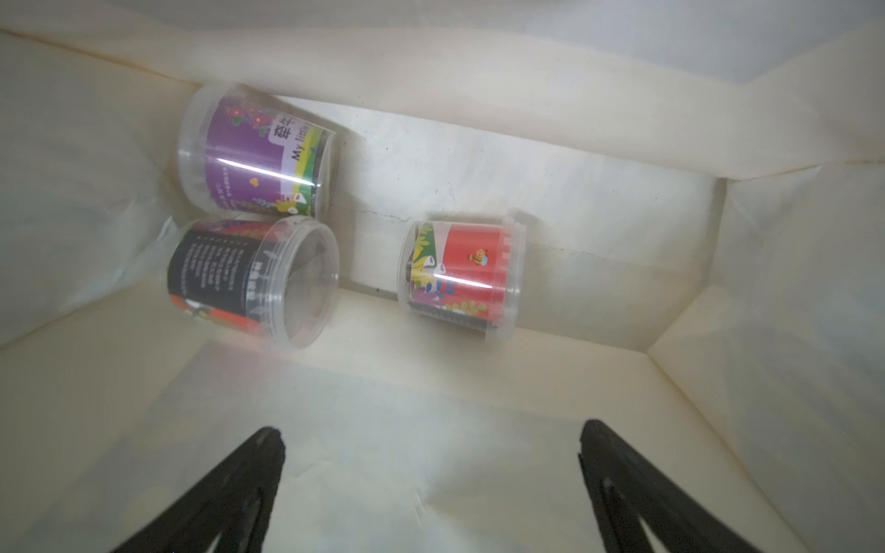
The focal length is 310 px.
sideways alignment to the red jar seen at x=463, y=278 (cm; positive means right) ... +1.6
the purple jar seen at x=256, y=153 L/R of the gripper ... left
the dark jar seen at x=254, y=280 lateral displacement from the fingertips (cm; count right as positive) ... -9.2
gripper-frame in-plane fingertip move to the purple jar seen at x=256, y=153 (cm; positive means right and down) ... [-10.2, -6.4]
